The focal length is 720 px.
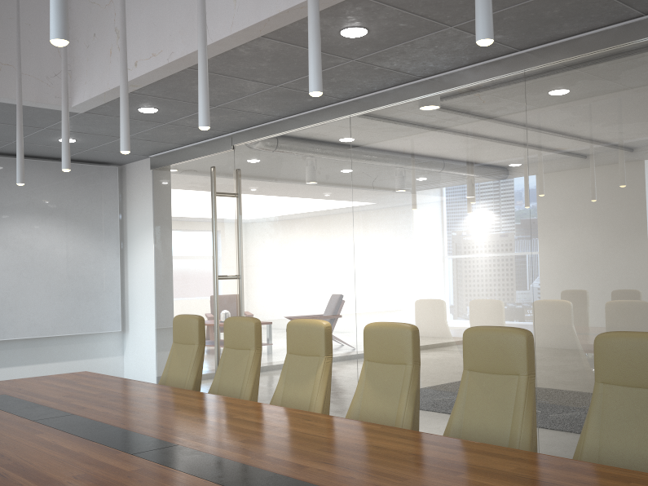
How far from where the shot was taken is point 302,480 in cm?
290

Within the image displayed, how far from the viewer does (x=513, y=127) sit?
604 centimetres

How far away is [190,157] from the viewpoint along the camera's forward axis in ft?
31.3

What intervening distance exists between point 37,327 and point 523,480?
847cm

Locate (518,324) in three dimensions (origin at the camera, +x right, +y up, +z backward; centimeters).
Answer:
(160, -67, -598)

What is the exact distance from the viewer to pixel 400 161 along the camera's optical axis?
6926 millimetres

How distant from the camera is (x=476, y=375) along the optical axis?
4154 millimetres

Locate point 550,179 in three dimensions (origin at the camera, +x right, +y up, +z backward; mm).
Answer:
(1793, 500, -5790)

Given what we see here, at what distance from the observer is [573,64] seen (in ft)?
18.6

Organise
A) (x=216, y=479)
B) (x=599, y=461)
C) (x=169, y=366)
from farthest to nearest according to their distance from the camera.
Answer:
1. (x=169, y=366)
2. (x=599, y=461)
3. (x=216, y=479)

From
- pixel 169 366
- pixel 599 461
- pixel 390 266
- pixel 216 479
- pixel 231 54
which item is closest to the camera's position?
pixel 216 479

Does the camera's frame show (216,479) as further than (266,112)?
No

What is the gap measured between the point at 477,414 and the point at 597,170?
2404 mm

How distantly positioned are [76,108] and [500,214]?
4.32 meters

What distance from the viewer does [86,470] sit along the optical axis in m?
3.11

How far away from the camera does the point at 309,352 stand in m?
5.19

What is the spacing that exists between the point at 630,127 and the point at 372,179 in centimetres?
256

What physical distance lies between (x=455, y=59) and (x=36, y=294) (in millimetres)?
6709

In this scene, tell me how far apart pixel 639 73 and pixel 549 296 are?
5.84 feet

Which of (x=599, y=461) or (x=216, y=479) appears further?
(x=599, y=461)

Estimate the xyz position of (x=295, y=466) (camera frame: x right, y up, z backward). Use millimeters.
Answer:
(-124, -968, -3113)

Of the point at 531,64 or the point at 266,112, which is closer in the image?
the point at 531,64

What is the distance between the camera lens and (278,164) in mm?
8255
